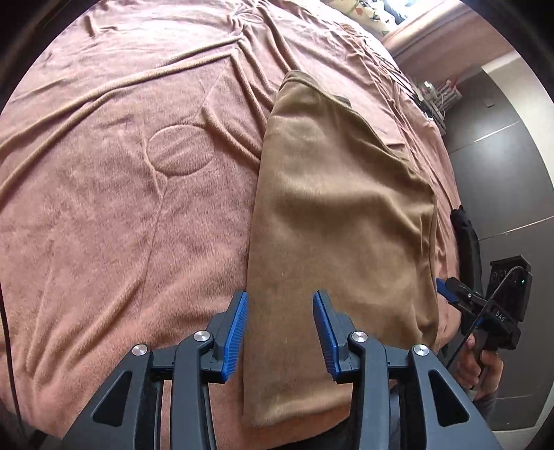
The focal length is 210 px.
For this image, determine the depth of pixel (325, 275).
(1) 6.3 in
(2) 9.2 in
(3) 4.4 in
(1)
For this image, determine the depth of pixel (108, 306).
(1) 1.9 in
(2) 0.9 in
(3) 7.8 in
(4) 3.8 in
(4)
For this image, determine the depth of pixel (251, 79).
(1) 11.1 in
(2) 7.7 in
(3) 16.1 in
(2)
